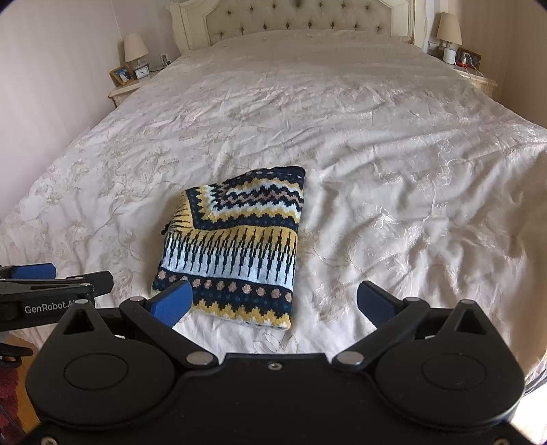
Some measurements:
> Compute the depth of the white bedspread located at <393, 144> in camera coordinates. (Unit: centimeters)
Approx. 50 cm
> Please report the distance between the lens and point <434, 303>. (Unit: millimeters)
Approx. 277 mm
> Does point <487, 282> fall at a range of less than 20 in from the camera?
Yes
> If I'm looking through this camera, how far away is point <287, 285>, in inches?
Approx. 12 in
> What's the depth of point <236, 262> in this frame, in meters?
Approx. 0.33 m
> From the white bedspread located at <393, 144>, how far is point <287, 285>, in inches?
Approx. 16 in
